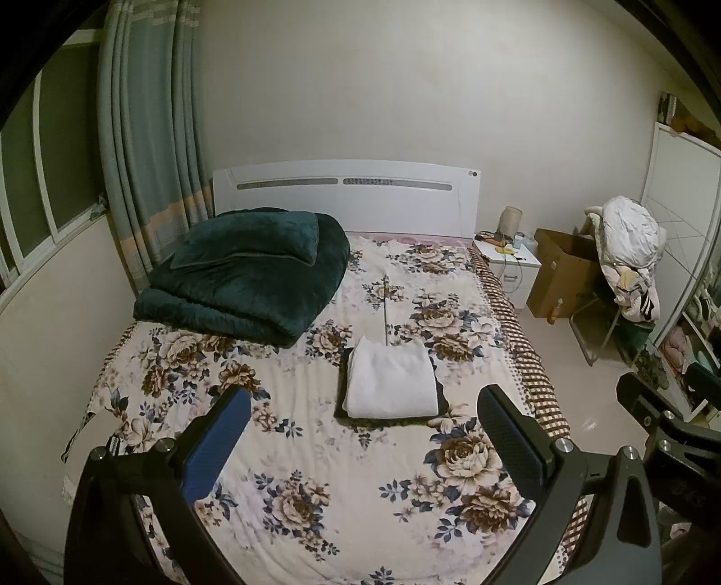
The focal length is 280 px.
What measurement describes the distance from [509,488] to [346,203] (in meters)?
1.607

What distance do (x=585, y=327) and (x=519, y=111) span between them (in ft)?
5.451

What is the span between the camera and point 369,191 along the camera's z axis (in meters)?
1.562

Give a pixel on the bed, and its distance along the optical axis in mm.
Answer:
(316, 450), 628 mm

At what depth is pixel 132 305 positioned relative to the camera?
107.8 cm

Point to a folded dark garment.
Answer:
(341, 393)

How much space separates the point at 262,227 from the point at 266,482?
95.1 centimetres

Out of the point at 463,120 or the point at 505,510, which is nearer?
the point at 505,510

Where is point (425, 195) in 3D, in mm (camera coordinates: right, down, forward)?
(379, -672, 1572)

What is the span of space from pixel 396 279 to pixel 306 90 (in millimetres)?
1215

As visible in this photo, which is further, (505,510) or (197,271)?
(197,271)

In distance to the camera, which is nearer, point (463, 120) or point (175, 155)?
point (175, 155)

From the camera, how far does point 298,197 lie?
5.179 ft

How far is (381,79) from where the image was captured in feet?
3.864

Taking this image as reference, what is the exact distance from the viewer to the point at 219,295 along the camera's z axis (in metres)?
0.905

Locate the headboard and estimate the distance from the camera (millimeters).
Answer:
[345, 198], 1585 millimeters

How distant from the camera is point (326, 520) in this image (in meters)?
0.479

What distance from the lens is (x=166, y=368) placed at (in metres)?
0.759

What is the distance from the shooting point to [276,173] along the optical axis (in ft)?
4.917

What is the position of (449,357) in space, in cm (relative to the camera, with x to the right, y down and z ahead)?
(28.8, 17.4, 88.7)
